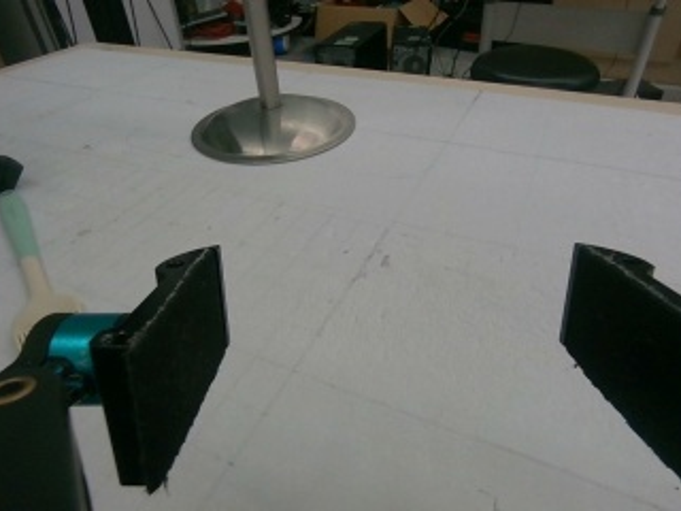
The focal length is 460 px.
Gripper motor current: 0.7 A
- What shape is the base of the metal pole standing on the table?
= The base is round, like a shallow dome.
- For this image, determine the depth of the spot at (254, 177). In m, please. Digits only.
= 0.354
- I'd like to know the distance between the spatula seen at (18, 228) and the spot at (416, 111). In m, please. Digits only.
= 0.338
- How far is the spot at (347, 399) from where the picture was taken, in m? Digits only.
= 0.198
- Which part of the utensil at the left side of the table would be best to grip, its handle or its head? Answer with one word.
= Handle
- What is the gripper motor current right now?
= 0.7 A
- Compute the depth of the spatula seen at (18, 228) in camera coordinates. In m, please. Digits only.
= 0.311
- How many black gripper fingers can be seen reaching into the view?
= There are two black gripper fingers.
